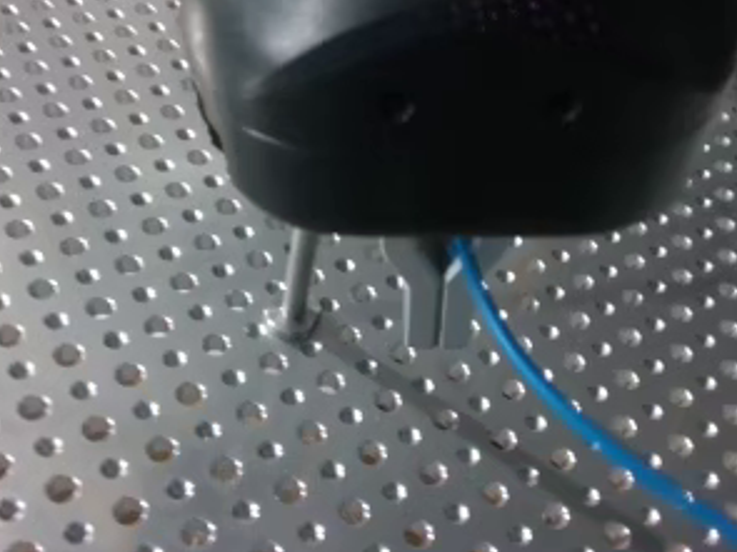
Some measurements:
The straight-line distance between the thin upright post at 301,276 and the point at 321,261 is 4.2 cm.
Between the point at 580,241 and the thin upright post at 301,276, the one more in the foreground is the thin upright post at 301,276.
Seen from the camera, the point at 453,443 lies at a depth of 24.4 cm.
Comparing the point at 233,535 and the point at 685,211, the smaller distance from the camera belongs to the point at 233,535.
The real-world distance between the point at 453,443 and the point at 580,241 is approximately 11.3 cm.
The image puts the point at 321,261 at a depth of 28.2 cm.
